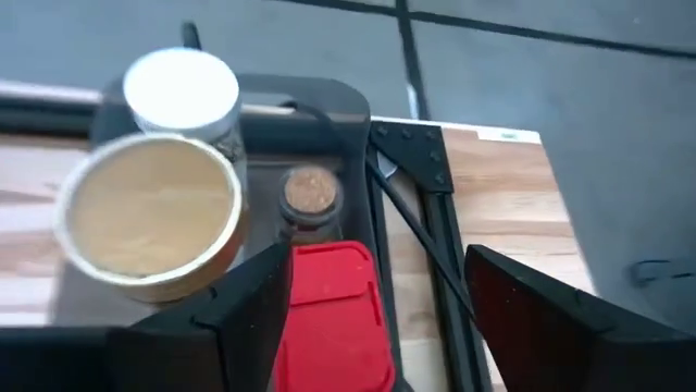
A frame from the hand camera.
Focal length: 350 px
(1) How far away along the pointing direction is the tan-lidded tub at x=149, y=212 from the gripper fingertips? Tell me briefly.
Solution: 1.8 centimetres or so.
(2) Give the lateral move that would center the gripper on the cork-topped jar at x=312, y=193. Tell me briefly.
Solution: Something like 3.1 centimetres to the left.
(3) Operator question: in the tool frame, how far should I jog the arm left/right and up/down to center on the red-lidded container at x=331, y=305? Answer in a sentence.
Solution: In the gripper frame, pointing the fingers straight at the red-lidded container at x=331, y=305 calls for a shift of 1.8 centimetres to the left and 4.2 centimetres down.
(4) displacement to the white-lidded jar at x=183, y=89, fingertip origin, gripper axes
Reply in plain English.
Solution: About 8.2 centimetres to the left, 4.6 centimetres up and 6.3 centimetres forward.
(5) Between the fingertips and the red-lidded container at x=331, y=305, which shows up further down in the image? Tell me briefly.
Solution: The red-lidded container at x=331, y=305 is further down in the image.
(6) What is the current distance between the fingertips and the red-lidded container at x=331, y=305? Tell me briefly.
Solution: Around 5.5 centimetres to the red-lidded container at x=331, y=305.
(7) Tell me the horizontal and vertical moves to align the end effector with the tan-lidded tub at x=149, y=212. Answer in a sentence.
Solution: Slide 8.1 centimetres to the left and 0.7 centimetres up.
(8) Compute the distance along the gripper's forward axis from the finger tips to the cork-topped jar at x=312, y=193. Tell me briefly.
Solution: 9.3 centimetres or so.
